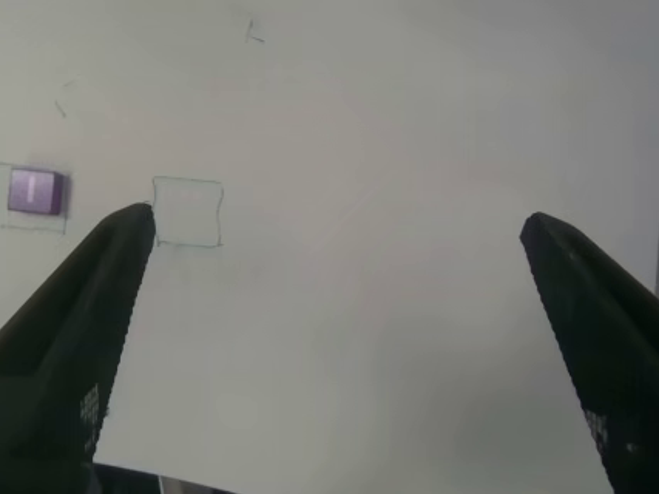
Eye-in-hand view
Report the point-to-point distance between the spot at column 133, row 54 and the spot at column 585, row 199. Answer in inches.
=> 13.8 inches.
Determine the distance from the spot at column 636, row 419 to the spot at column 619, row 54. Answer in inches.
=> 15.3 inches.
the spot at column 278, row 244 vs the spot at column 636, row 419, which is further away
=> The spot at column 278, row 244.
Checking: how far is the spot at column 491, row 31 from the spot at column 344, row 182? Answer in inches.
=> 6.2 inches.
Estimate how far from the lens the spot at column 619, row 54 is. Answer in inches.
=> 15.4 inches.
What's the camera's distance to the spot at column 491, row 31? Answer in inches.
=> 14.9 inches.
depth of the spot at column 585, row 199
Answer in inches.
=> 15.4 inches.
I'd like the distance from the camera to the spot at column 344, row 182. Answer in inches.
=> 14.5 inches.
